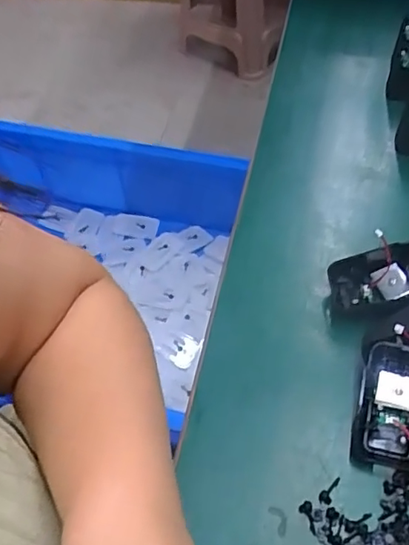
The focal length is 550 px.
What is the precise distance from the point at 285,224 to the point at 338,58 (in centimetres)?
27.3

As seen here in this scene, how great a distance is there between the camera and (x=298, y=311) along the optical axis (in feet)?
1.292

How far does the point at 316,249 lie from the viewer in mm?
421

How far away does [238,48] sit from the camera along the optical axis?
72.28 inches

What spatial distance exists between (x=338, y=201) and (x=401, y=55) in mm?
175

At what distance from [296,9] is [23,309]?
21.57 inches

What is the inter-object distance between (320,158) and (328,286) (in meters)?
0.138

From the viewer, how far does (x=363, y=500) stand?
1.011ft

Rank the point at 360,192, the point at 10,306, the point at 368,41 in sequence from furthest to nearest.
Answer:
1. the point at 368,41
2. the point at 360,192
3. the point at 10,306

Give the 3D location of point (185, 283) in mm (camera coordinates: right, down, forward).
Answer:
(-27, 16, 801)

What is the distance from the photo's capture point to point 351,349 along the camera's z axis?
14.72 inches

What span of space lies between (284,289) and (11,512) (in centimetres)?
24.8

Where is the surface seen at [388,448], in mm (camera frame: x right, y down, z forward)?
(111, 106, 323)

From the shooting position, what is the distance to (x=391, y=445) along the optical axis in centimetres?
32.4

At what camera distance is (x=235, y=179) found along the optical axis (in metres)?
0.787

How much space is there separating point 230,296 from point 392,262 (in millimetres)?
119

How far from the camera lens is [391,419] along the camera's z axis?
327mm

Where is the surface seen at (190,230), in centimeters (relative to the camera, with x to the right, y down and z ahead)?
(-2.1, -6.7, 88.0)

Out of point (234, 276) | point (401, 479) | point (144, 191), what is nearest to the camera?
point (401, 479)

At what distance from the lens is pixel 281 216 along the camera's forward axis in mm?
447

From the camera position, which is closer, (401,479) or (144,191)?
(401,479)

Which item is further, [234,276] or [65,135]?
[65,135]
